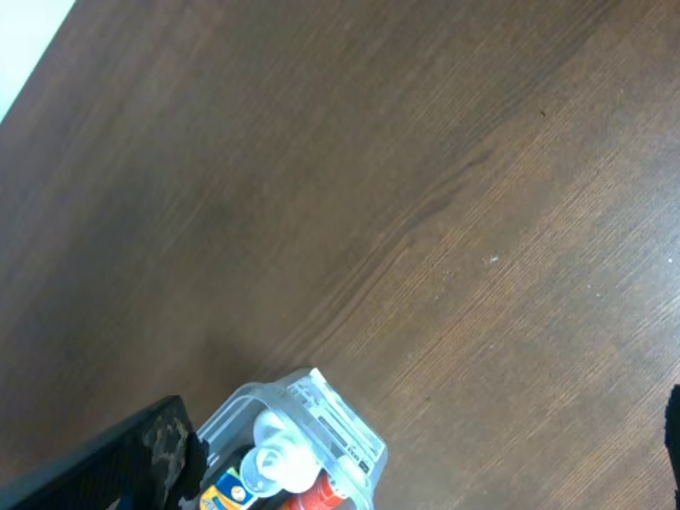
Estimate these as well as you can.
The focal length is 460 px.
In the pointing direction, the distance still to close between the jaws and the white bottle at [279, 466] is 178 millimetres.
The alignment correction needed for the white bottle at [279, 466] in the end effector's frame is 101 millimetres left and 223 millimetres down.
